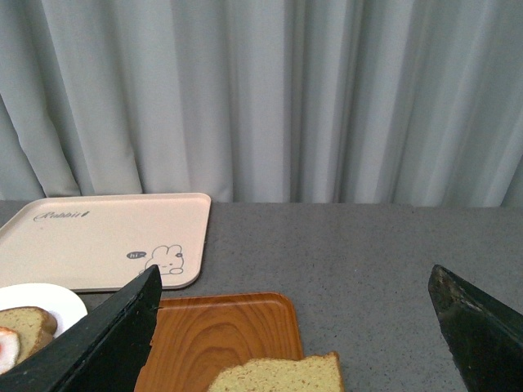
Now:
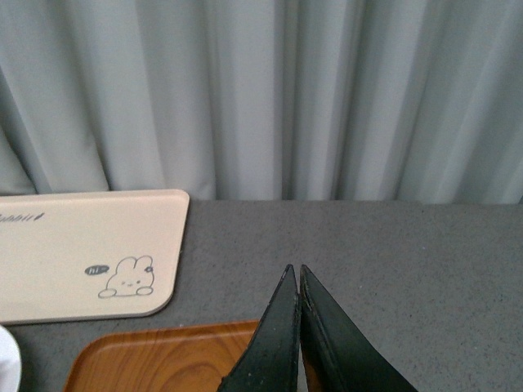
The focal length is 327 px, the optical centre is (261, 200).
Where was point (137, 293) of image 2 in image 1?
[170, 272]
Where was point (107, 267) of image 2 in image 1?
[144, 253]
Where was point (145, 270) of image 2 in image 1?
[176, 256]
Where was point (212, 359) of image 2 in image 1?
[233, 320]
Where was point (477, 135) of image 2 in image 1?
[458, 146]
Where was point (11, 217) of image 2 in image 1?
[62, 214]
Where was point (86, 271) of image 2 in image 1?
[127, 256]
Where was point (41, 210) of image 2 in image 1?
[86, 209]
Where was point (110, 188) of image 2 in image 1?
[144, 191]
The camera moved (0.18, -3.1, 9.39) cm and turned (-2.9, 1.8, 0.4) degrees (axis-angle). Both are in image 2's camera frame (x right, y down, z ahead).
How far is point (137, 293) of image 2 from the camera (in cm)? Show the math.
Same point in image 1: (170, 272)
Lens distortion: small
Without the rotation = (170, 272) rotated by (2.9, -1.8, -0.4) degrees = (160, 256)
Parallax in y = 256 − 293 = -37 px
Pixels from centre = 256 − 200 = 56 px
Depth = (focal length × move down − pixels from centre × move ahead) ÷ parallax = (327 × (-3.1) − 56 × 9.39) ÷ (-37) = (-1013.7 − 525.84) ÷ (-37) = -1539.54 ÷ (-37) = 41.6 cm
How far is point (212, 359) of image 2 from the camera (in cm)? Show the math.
Same point in image 1: (233, 320)
Lens distortion: small
Without the rotation = (233, 320) rotated by (2.9, -1.8, -0.4) degrees = (224, 302)
Parallax in y = 302 − 359 = -57 px
Pixels from centre = 302 − 200 = 102 px
Depth = (focal length × move down − pixels from centre × move ahead) ÷ parallax = (327 × (-3.1) − 102 × 9.39) ÷ (-57) = (-1013.7 − 957.78) ÷ (-57) = -1971.48 ÷ (-57) = 34.6 cm
